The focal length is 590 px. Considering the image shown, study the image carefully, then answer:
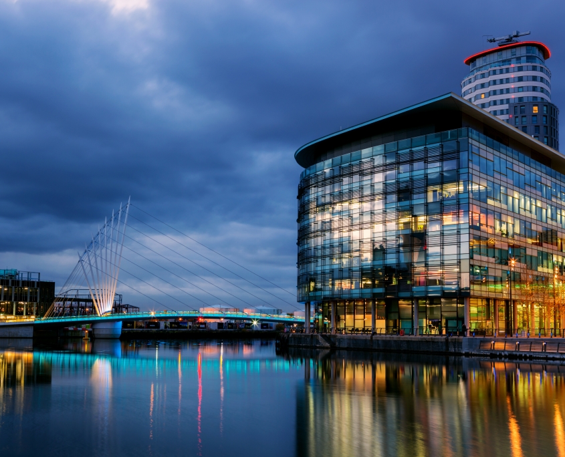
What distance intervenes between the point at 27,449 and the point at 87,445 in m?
1.94

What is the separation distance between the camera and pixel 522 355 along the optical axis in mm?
60656

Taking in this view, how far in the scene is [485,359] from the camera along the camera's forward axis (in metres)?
60.7

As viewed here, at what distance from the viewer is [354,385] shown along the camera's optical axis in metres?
36.9

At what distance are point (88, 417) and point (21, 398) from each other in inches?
299

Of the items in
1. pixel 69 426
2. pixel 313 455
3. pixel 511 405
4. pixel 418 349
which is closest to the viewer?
pixel 313 455

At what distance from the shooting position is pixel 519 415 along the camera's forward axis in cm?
2594

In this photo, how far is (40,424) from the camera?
24.4m

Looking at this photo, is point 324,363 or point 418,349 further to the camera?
point 418,349

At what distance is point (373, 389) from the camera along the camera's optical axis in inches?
1367

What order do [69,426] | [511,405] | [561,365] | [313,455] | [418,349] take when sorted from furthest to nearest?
[418,349]
[561,365]
[511,405]
[69,426]
[313,455]

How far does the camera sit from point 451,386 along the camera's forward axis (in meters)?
36.3

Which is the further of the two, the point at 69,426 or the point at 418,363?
the point at 418,363

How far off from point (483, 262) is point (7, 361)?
194 feet

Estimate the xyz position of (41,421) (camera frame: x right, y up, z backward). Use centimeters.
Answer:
(-1030, -823, -2511)

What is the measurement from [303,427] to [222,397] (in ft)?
34.4

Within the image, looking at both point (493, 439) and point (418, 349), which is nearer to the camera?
point (493, 439)

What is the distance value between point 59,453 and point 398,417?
13.7 m

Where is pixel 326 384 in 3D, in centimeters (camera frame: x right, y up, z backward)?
(287, -1014, -3822)

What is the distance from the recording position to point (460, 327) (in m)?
79.8

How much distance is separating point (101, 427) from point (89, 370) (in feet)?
91.6

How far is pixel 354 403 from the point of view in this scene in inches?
1157

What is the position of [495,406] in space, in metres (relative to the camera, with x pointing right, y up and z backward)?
(10.26, -8.60, -28.38)
